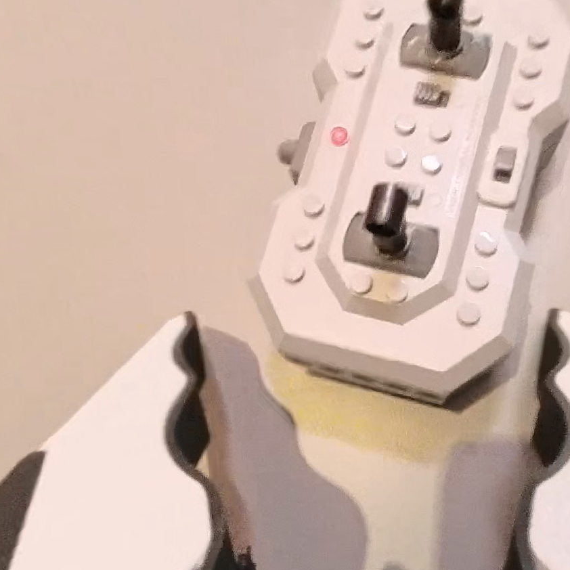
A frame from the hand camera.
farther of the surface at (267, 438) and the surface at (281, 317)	The surface at (267, 438)
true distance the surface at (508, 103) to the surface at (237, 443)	4.3 inches
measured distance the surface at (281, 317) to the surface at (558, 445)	2.5 inches
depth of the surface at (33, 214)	7.4 inches
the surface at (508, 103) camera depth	5.0 inches
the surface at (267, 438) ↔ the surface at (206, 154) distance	3.5 inches
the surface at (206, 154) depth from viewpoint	7.2 inches
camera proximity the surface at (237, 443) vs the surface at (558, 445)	The surface at (558, 445)
